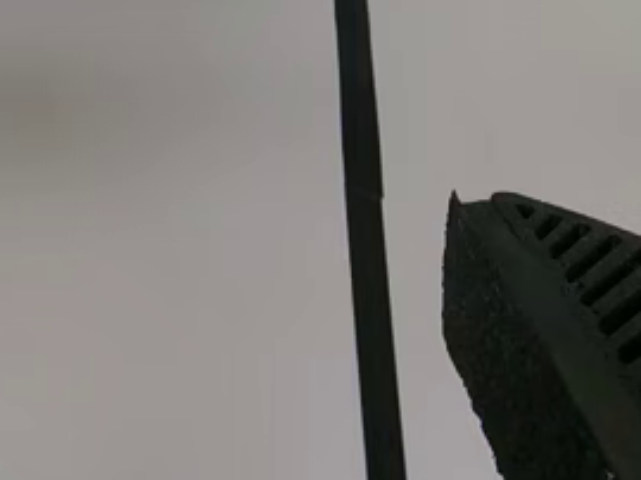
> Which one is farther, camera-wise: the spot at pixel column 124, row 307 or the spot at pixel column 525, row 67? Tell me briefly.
The spot at pixel column 525, row 67 is more distant.
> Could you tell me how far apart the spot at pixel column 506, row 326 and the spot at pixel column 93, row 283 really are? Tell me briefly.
Roughly 0.362m in a straight line.
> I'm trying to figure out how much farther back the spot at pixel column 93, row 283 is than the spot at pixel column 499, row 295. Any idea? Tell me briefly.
That's about 0.337m.
